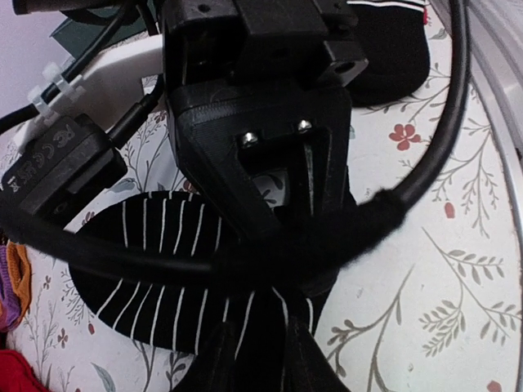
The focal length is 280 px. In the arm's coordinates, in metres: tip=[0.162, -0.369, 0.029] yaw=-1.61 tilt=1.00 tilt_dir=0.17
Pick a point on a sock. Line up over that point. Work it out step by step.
Sock: pixel (391, 26)
Spot straight below the gripper: (276, 333)
Gap right in the image: about 0.102 m
Gap up in the image: about 0.193 m
Image right, in the arm's axes = (cos(yaw), sin(yaw)) = (cos(-1.61), sin(-1.61)) = (-0.039, -0.999)
Image up, in the arm's axes = (-sin(yaw), cos(yaw)) = (0.999, -0.039)
Move = gap right * image right + gap up * image up = 0.102 * (-0.039, -0.999) + 0.193 * (0.999, -0.039) = (0.189, -0.109) m
New position = tip + move = (0.162, -0.369) + (0.189, -0.109) = (0.351, -0.478) m
Length of the move = sqrt(0.189^2 + (-0.109)^2) = 0.218 m
Lined up already (within 0.02 m)? 0.218 >= 0.02, so no
